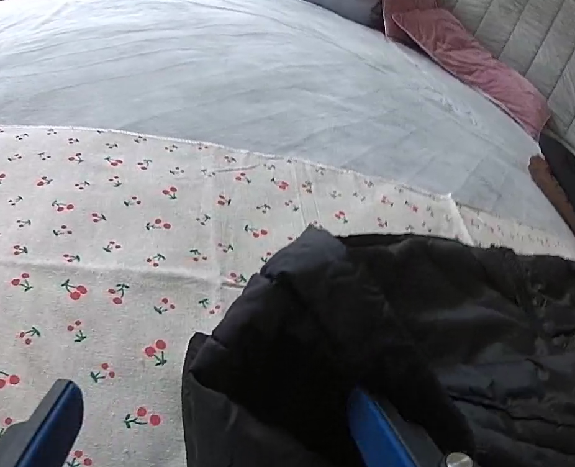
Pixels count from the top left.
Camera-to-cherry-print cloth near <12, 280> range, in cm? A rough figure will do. roughly 19 cm
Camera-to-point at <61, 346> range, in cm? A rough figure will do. roughly 18 cm
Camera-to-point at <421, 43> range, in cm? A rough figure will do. roughly 122 cm
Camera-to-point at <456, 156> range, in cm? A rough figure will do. roughly 60 cm
